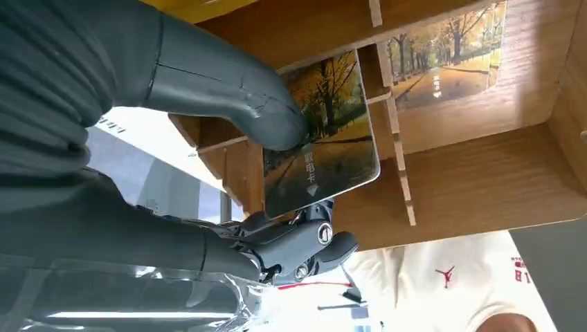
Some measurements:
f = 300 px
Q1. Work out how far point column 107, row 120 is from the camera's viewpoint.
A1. Its depth is about 22 cm.

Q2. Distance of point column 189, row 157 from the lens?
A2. It's about 29 cm away.

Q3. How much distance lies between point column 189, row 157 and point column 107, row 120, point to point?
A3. Roughly 8 cm in a straight line.

